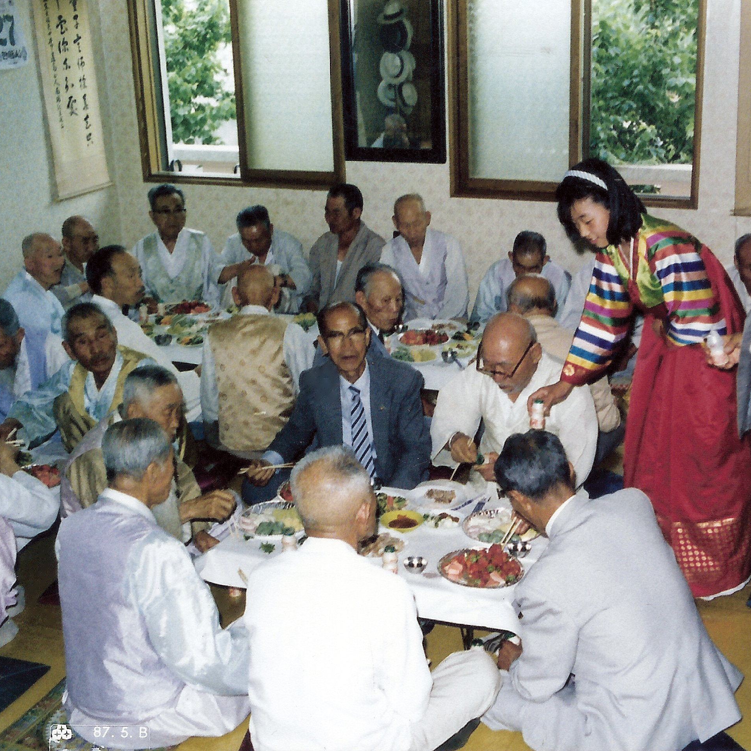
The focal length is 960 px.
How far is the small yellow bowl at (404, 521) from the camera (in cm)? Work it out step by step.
Edges: (380, 517), (424, 520)
Real span ≈ 15.8 cm
Apparent span = √((424 - 380)² + (520 - 517)²) = 44 px
Distance from the camera = focal length × real span / apparent span = 960 × 15.8 / 44 = 344.7 cm
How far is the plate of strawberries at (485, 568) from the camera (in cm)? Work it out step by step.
Edges: (442, 575), (519, 561)
Real span ≈ 24.7 cm
Apparent span = √((519 - 442)² + (575 - 561)²) = 78 px
Distance from the camera = focal length × real span / apparent span = 960 × 24.7 / 78 = 304.0 cm
